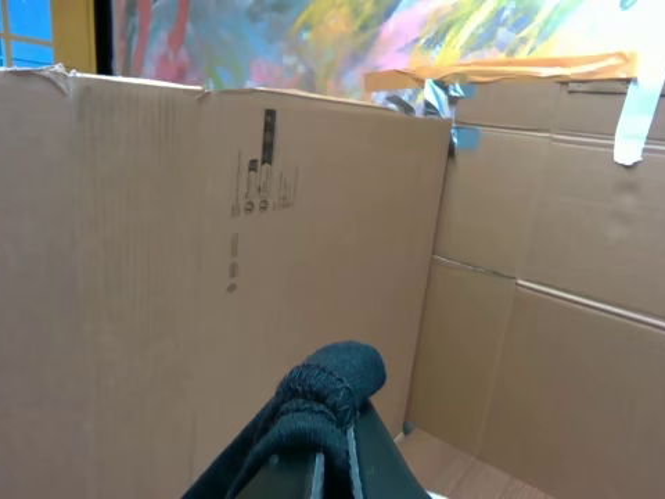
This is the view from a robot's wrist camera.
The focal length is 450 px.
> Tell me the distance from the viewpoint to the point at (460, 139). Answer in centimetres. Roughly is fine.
approx. 99 cm
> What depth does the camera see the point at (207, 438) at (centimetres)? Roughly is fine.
approx. 60 cm
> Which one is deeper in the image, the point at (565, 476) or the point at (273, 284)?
the point at (565, 476)
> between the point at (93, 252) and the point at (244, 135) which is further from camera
the point at (244, 135)
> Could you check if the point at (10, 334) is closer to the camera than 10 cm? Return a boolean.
false
